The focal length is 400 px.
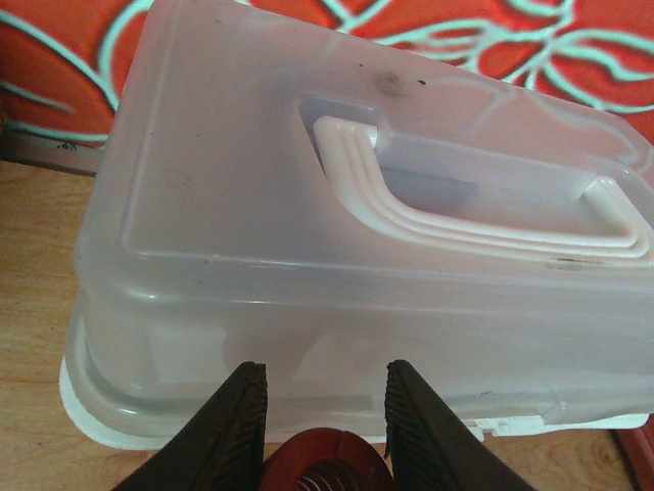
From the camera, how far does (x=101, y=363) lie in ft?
0.324

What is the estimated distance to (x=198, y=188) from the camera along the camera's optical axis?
90 mm

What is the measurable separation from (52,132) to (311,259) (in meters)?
0.248

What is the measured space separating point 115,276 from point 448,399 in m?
0.111

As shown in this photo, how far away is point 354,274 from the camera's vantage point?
9.2 centimetres

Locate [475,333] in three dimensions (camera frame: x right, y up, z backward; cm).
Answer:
(4.1, -2.5, -10.8)

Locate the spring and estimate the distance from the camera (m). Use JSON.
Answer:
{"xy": [327, 465], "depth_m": 0.080}

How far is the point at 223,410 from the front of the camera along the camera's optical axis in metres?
0.068

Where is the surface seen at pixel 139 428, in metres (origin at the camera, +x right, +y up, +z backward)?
(-0.052, -0.052, -0.111)

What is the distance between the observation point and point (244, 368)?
0.280 ft

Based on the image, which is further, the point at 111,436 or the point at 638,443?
the point at 638,443

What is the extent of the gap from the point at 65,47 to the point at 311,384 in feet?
0.747

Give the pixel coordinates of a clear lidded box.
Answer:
[358, 235]

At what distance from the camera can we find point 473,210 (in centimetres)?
13.8

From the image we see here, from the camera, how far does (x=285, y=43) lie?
0.141 meters

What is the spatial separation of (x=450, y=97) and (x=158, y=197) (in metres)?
0.123

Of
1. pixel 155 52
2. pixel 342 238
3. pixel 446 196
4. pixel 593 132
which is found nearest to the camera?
pixel 342 238

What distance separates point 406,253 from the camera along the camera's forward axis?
10.0 centimetres

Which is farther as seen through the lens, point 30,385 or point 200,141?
point 30,385
